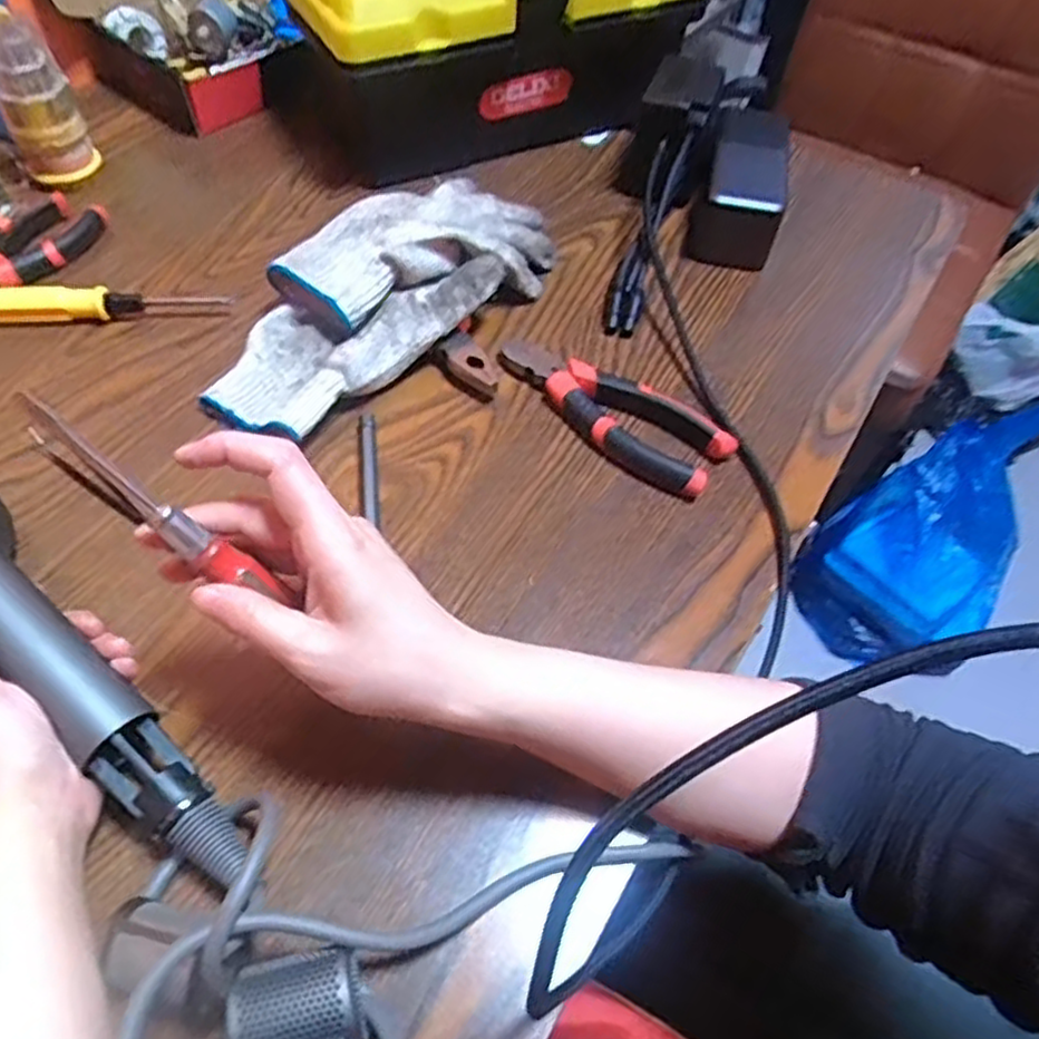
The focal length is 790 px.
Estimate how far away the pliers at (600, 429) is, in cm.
48.5
